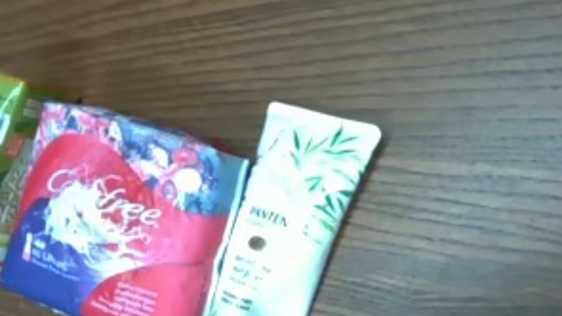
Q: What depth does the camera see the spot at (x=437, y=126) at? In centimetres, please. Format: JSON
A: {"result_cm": 35.3}
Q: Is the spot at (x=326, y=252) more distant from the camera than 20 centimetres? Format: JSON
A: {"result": true}
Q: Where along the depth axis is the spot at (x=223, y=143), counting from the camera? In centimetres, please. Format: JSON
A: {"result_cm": 39.7}
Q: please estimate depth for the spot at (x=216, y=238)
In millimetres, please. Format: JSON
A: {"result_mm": 345}
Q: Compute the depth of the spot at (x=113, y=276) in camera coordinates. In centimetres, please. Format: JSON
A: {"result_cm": 34.0}
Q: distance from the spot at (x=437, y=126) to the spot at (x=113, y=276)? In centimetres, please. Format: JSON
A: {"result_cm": 20.0}
